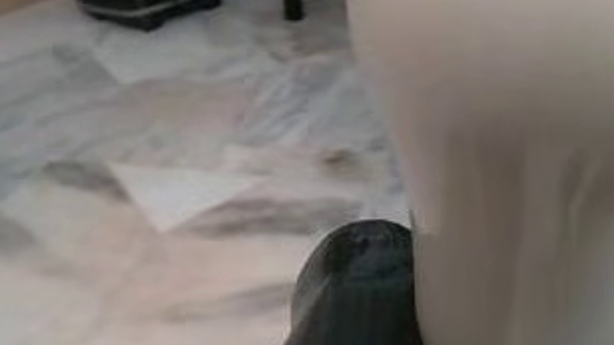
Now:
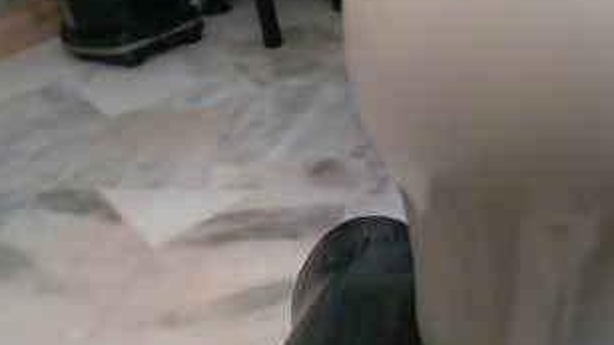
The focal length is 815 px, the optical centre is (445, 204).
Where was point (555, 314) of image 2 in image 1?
moved
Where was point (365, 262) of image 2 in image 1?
on the gripper
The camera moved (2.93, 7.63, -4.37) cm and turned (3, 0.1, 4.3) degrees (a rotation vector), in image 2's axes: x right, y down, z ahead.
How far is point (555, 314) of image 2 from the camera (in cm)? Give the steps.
Same point in image 1: it moved, so can't triangulate
Depth ~ 6.3 cm
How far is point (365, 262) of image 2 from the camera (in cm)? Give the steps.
Same point in image 1: it moves with the camera, so can't triangulate
Depth ~ 8.4 cm
